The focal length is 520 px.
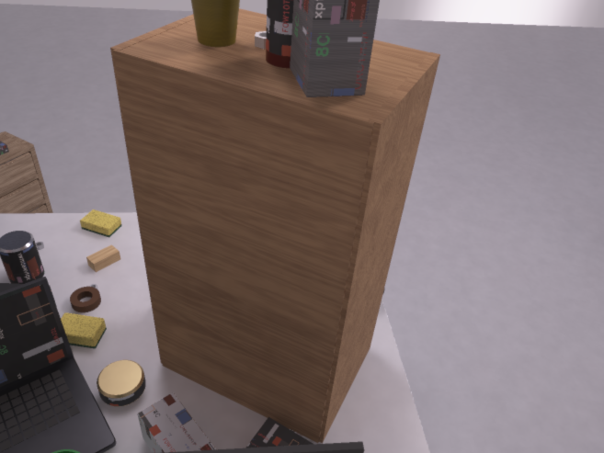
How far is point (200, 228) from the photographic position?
75.7 centimetres

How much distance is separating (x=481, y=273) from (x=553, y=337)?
41.5cm

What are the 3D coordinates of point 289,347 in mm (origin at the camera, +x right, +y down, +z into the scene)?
(-20, 191, 818)

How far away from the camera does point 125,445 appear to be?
0.906 metres

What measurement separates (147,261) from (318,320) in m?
0.311

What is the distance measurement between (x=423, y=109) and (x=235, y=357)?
51.2cm

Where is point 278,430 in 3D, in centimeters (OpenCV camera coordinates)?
(-4.3, 36.4, 92.7)

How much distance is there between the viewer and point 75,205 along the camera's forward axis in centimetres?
256.7

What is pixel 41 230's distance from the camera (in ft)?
4.386

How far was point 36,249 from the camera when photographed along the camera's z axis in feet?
3.817

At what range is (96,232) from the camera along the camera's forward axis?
1.337m

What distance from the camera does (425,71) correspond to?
0.667m

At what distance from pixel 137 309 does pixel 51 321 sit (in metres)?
0.214

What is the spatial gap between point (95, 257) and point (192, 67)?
0.752m

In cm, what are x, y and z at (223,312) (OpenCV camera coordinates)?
(-12.7, 14.0, 84.6)

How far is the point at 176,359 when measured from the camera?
3.281 ft

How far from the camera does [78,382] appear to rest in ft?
3.225

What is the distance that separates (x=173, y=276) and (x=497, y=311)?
5.663 feet
